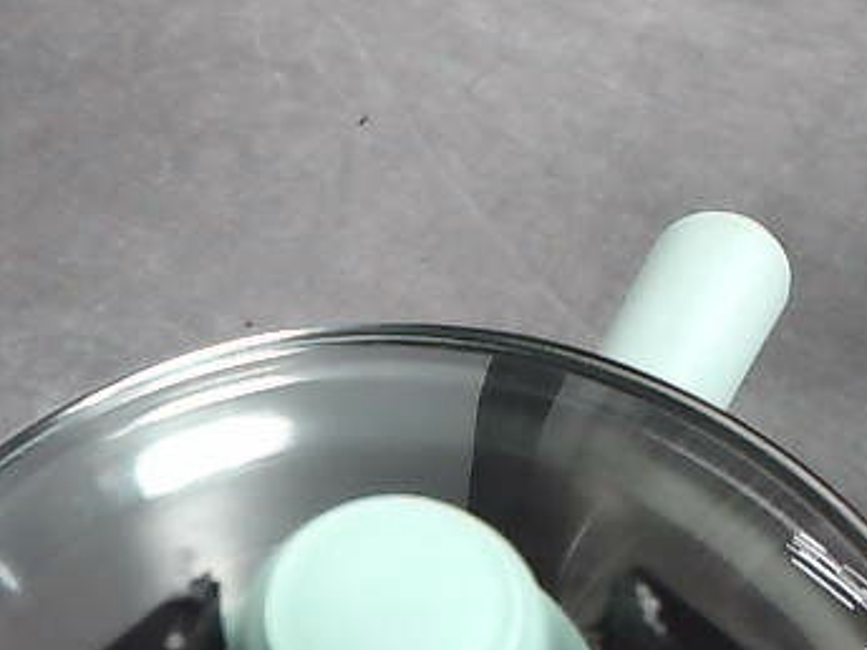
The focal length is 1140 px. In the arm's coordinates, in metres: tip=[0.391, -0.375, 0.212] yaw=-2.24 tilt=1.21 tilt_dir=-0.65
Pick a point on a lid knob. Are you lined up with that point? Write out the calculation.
Lid knob: pixel (396, 618)
Going straight down, the gripper lands at: (429, 611)
Offset right in the picture ≈ -0.003 m
Offset up in the picture ≈ -0.007 m
Picture right, in the arm's axes = (cos(yaw), sin(yaw)) = (cos(-2.24), sin(-2.24)) = (-0.620, -0.784)
Picture up, in the arm's axes = (-sin(yaw), cos(yaw)) = (0.784, -0.620)
Move = offset right × picture right + offset up × picture up = -0.003 × (-0.620, -0.784) + (-0.007) × (0.784, -0.620) = (-0.004, 0.007) m
New position = tip + move = (0.391, -0.375) + (-0.004, 0.007) = (0.387, -0.368) m
Distance to move = √((-0.004)² + 0.007²) = 0.008 m
Lined up (within 0.02 m)? 0.008 < 0.02, so yes
